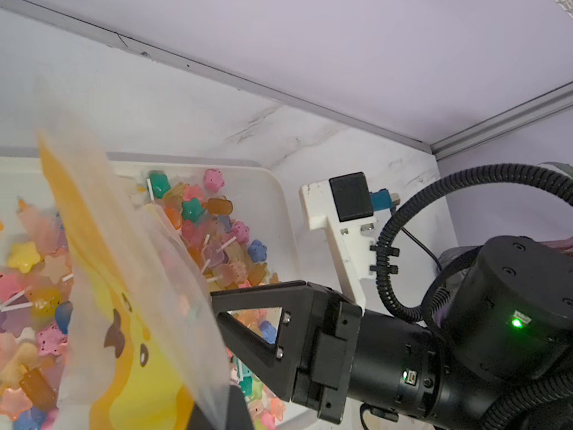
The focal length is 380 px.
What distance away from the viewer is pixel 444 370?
0.840 feet

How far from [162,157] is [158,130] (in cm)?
2.9

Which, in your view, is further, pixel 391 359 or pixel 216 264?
pixel 216 264

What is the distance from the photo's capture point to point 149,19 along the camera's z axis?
401 millimetres

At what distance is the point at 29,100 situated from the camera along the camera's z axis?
1.004ft

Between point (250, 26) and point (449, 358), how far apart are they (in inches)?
14.80

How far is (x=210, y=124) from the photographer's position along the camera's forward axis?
445 mm

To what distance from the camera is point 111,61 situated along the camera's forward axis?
373 millimetres

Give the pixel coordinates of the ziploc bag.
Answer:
[124, 327]

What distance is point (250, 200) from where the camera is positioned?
1.488 feet

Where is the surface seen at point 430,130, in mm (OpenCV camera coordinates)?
(278, -161, 811)

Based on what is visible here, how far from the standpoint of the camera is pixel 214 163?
1.422 feet

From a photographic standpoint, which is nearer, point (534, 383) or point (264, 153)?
point (534, 383)

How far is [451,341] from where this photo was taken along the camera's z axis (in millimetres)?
250

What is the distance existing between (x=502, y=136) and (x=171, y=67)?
66.2cm

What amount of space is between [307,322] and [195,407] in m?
0.166

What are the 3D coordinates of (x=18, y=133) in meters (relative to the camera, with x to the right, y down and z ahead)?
(-0.232, -0.066, 0.293)

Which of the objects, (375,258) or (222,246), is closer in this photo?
(375,258)
